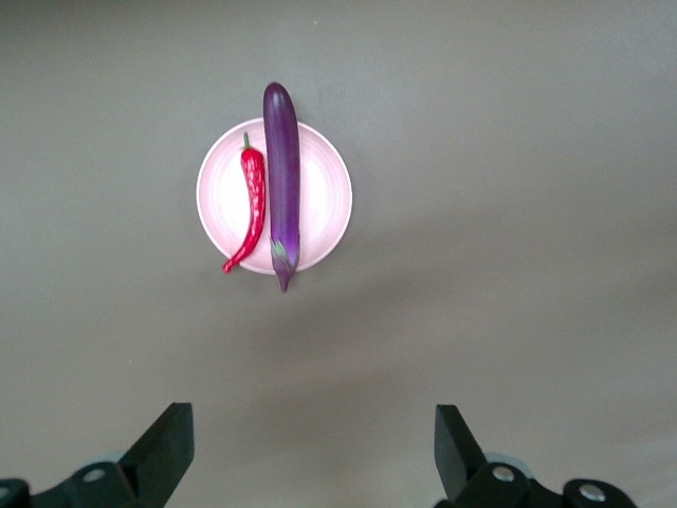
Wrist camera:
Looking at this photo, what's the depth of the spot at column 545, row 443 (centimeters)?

about 65.0 cm

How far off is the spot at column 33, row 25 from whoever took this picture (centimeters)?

about 48.7 cm

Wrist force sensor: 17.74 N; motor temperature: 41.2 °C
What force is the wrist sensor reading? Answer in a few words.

17.74 N

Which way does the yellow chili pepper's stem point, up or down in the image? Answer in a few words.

The pepper is red; its stem points up.

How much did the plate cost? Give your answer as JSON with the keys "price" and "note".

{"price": null, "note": "The price can't be told from the photo."}

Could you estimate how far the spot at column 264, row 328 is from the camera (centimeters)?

about 58.0 cm

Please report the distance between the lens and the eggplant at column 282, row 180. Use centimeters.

about 49.3 cm

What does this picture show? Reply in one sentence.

A long purple eggplant and a red chili pepper lie on a round pink plate on a plain grey surface, with two black gripper fingers at the bottom edge.

